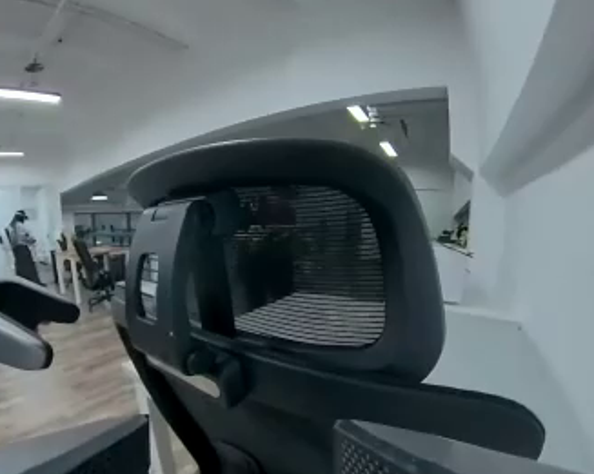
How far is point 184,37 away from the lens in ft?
9.21

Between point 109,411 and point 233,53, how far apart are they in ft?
11.19

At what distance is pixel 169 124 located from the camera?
3085 mm

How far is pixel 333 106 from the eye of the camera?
2.49m

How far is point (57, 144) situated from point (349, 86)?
5168 mm

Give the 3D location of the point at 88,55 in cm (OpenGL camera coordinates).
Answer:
(-250.0, 247.7, -263.1)

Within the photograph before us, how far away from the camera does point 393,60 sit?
2.19 meters

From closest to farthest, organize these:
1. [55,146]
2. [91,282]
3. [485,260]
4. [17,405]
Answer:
[17,405] < [485,260] < [91,282] < [55,146]

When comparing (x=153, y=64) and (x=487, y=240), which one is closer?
(x=487, y=240)

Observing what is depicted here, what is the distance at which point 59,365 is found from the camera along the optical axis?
1.51 m

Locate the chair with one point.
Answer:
(275, 309)

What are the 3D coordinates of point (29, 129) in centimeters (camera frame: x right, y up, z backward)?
(-468.0, 221.3, -349.3)

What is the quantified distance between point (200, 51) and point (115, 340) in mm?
3319

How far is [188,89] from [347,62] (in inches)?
72.09

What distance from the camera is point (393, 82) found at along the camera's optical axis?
221.5 cm

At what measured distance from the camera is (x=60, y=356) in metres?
1.65

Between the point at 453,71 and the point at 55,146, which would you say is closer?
the point at 453,71

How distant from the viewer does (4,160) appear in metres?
3.24
